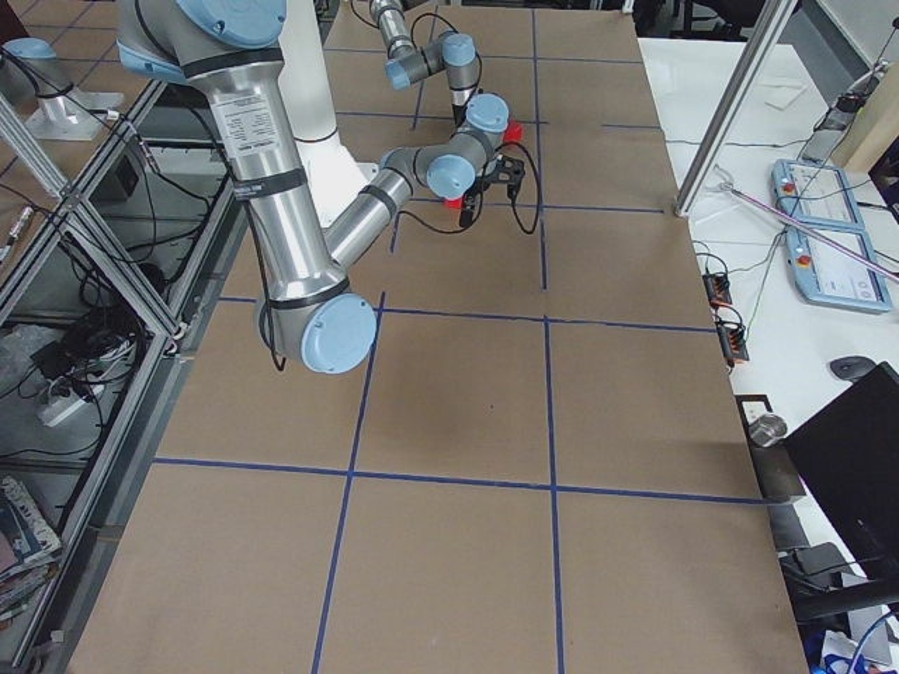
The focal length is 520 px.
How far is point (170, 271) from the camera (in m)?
2.277
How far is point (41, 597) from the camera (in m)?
1.546
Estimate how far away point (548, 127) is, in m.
1.693
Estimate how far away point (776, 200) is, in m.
1.617
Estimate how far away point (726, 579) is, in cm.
91.6
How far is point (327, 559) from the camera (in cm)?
93.4
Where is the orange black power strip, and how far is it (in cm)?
(732, 336), 129.3 cm
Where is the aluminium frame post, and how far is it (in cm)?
(773, 23), 101.5 cm
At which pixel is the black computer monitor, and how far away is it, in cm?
(849, 451), 85.2 cm
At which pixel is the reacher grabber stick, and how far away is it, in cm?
(759, 205), 161.0 cm
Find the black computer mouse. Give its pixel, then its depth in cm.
(853, 367), 125.7 cm
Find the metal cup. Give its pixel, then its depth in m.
(766, 430), 1.088 m
